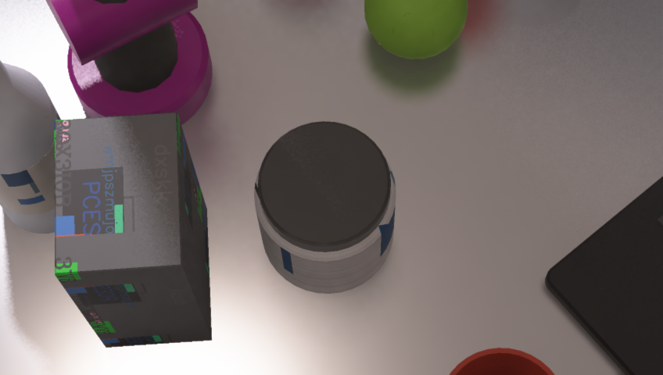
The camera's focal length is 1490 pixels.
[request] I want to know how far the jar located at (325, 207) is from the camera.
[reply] about 34.7 in
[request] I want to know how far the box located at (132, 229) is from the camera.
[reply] about 31.7 in
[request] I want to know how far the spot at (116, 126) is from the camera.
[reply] about 32.4 in
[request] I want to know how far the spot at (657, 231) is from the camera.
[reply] about 37.9 in
